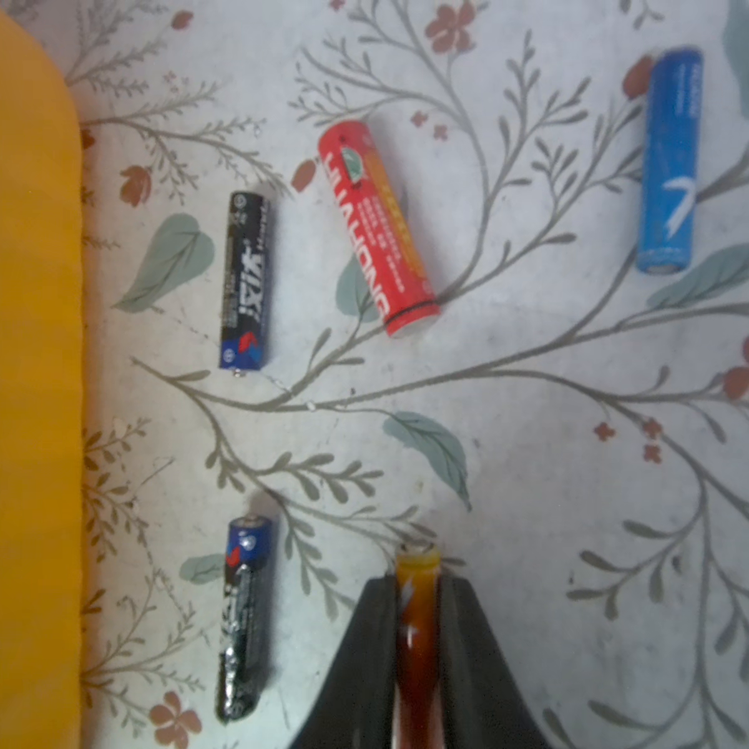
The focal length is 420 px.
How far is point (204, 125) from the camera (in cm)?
11.9
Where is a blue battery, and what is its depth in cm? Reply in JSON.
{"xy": [673, 95], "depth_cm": 8.8}
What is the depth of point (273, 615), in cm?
10.7
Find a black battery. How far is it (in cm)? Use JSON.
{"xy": [244, 300], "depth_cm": 10.4}
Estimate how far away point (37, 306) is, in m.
0.10
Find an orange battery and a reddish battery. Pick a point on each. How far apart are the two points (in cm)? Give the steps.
Orange battery: pixel (419, 560), depth ≈ 9.5 cm
Reddish battery: pixel (391, 263), depth ≈ 9.4 cm
Gap in the image plane ≈ 6.3 cm
Depth gap = 9.5 - 9.4 = 0.1 cm
Straight-line distance = sqrt(gap in the image plane^2 + depth gap^2) = sqrt(6.3^2 + 0.1^2) = 6.3 cm
